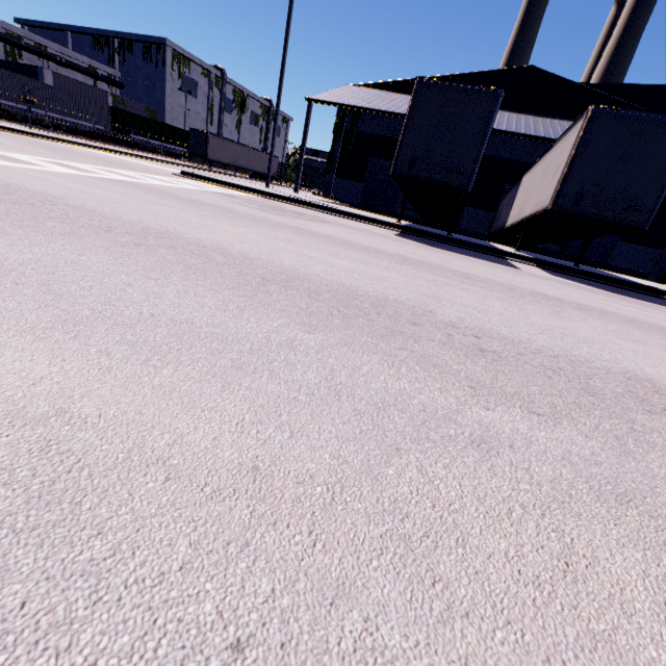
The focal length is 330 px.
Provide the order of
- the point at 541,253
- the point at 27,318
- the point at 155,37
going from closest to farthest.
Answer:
1. the point at 27,318
2. the point at 541,253
3. the point at 155,37

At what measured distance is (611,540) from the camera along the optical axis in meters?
1.11

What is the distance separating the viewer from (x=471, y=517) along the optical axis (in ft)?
3.53

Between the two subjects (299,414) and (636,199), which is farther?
(636,199)

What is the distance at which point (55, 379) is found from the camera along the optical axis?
4.09 ft

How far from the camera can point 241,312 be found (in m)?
2.22

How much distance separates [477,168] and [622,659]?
11.8 meters

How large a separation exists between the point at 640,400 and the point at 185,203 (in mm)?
7596

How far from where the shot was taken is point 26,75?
1571 inches

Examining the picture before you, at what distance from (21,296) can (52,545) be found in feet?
5.26

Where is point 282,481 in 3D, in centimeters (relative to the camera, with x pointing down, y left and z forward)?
(47, 16, 105)

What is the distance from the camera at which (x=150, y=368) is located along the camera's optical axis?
1.43m

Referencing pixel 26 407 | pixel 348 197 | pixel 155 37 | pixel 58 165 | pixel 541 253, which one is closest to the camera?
pixel 26 407

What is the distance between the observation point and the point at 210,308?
2.17 meters

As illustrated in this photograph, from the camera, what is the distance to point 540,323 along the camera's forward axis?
3.87 meters

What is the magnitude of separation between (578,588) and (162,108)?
6852 cm

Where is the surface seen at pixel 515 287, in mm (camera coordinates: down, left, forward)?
(-824, -3325, 6062)

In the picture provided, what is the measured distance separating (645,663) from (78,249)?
3.69 m

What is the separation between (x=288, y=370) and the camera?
167cm

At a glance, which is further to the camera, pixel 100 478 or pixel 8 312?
pixel 8 312

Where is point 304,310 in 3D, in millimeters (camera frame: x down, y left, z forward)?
(-169, 217, 2520)

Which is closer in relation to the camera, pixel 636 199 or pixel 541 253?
pixel 636 199

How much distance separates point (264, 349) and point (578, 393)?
6.72 ft
